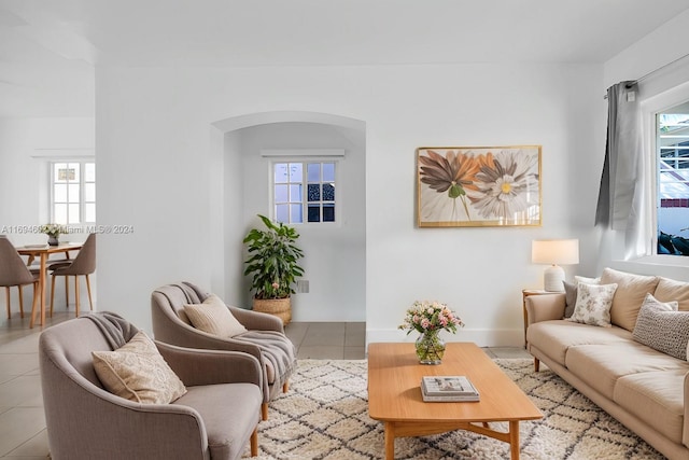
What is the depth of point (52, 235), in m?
6.12
